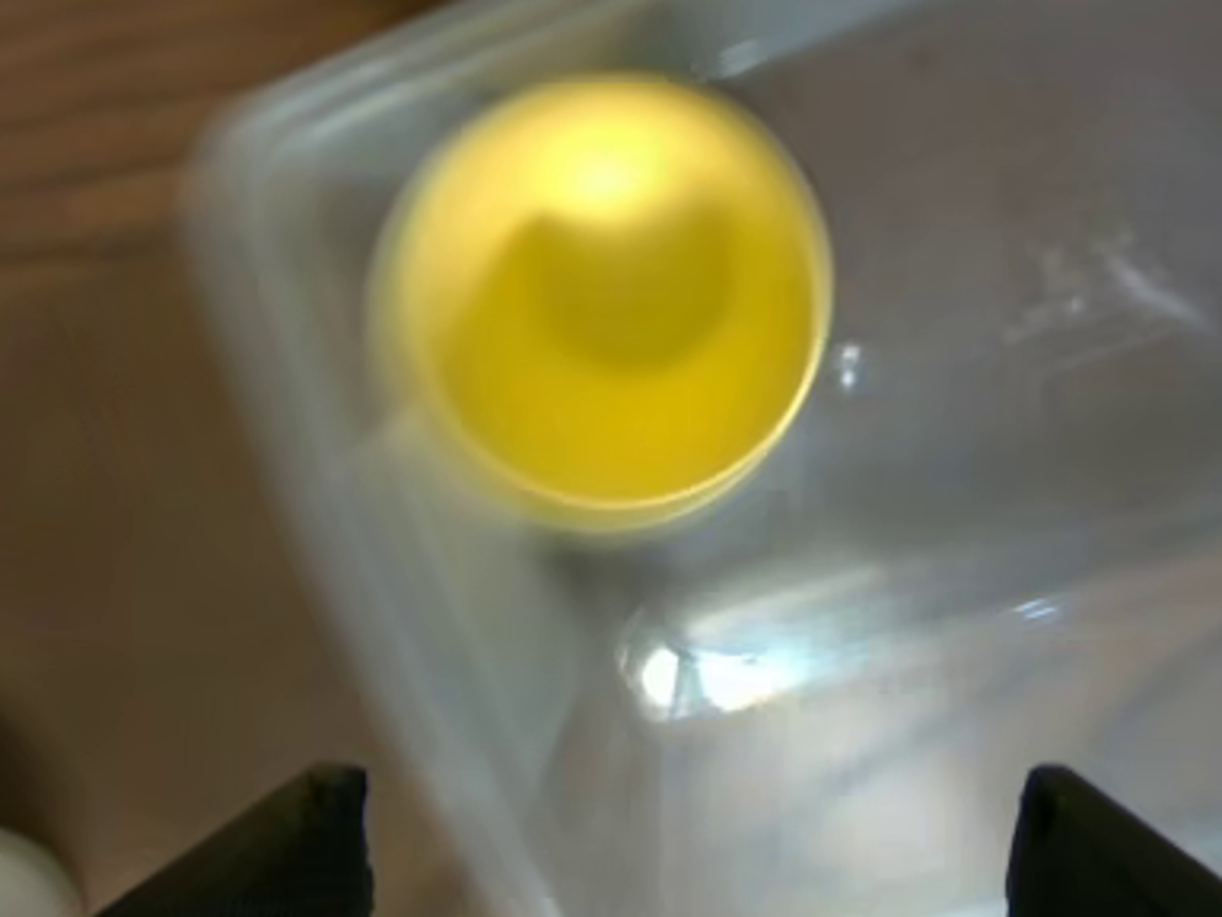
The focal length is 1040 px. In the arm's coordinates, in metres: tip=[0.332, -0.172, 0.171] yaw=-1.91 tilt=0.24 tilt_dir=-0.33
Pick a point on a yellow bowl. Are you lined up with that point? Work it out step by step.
Yellow bowl: at (625, 409)
Spot straight below the gripper: (670, 445)
Error right in the image ≈ -0.007 m
Error up in the image ≈ 0.023 m
Image right, in the arm's axes = (cos(yaw), sin(yaw)) = (cos(-1.91), sin(-1.91)) = (-0.333, -0.943)
Image up, in the arm's axes = (-sin(yaw), cos(yaw)) = (0.943, -0.333)
Move = error right * image right + error up * image up = -0.007 * (-0.333, -0.943) + 0.023 * (0.943, -0.333) = (0.024, -0.001) m
Target = tip + move = (0.332, -0.172) + (0.024, -0.001) = (0.356, -0.173) m
Distance to move = sqrt(0.024^2 + (-0.001)^2) = 0.024 m
Lined up (within 0.02 m)? 0.024 >= 0.02, so no
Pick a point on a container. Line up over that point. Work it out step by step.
Container: at (1207, 514)
Spot straight below the gripper: (670, 445)
Error right in the image ≈ 0.143 m
Error up in the image ≈ -0.017 m
Image right, in the arm's axes = (cos(yaw), sin(yaw)) = (cos(-1.91), sin(-1.91)) = (-0.333, -0.943)
Image up, in the arm's axes = (-sin(yaw), cos(yaw)) = (0.943, -0.333)
Move = error right * image right + error up * image up = 0.143 * (-0.333, -0.943) + (-0.017) * (0.943, -0.333) = (-0.064, -0.129) m
Target = tip + move = (0.332, -0.172) + (-0.064, -0.129) = (0.268, -0.301) m
Distance to move = sqrt((-0.064)^2 + (-0.129)^2) = 0.144 m
Lined up before moving (within 0.02 m)? 0.144 >= 0.02, so no
